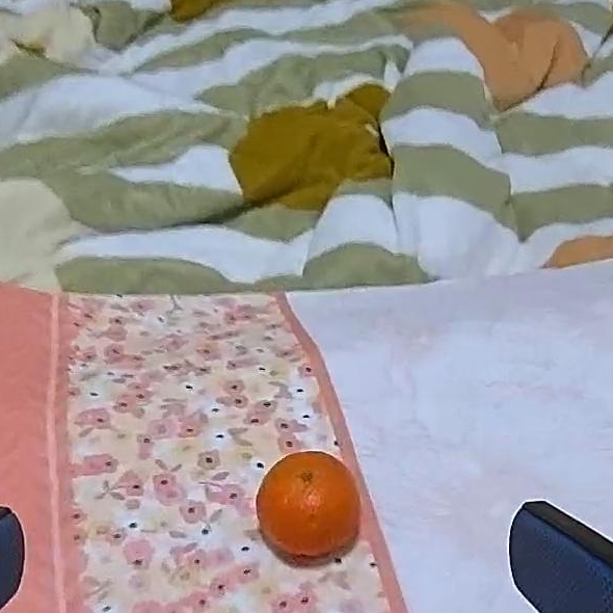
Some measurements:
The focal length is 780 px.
(1) check: width of the small orange near (308, 503) < 2 centimetres?
Solution: no
(2) depth from camera for the small orange near (308, 503)
Answer in cm.
Solution: 25
(3) which is deeper the towel near (530, 381) or the striped floral duvet near (83, 131)
Solution: striped floral duvet
(4) Could you work out the distance between the small orange near (308, 503) and the striped floral duvet near (83, 131)? Answer in cm.
Solution: 61
